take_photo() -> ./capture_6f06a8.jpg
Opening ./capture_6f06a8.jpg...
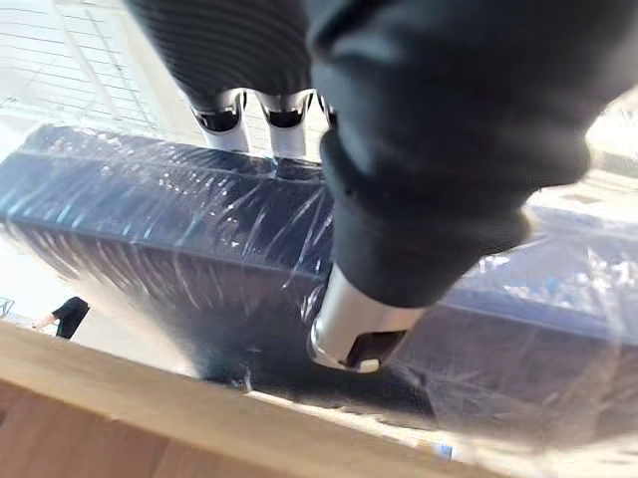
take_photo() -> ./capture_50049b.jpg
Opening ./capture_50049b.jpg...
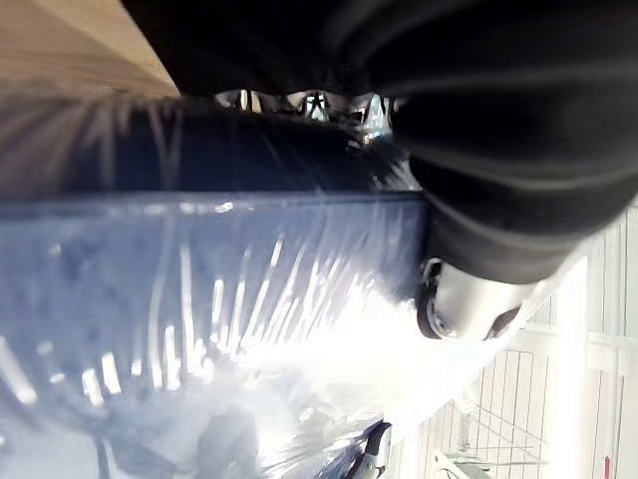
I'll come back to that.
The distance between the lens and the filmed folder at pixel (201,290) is 7.5 cm.
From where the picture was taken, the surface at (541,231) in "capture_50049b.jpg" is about 6.6 cm away.
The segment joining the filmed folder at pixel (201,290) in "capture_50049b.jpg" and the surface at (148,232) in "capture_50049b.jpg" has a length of 1.8 cm.
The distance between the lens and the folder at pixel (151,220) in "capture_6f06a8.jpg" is 8.9 cm.
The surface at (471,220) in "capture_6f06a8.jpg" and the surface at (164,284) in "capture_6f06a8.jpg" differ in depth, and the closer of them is the surface at (471,220) in "capture_6f06a8.jpg".
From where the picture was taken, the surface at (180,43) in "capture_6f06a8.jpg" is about 6.1 cm away.
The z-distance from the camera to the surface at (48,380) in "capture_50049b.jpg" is 6.8 cm.
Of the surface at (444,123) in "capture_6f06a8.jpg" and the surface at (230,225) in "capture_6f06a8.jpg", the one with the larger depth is the surface at (230,225) in "capture_6f06a8.jpg".
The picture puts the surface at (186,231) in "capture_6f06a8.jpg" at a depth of 9.1 cm.
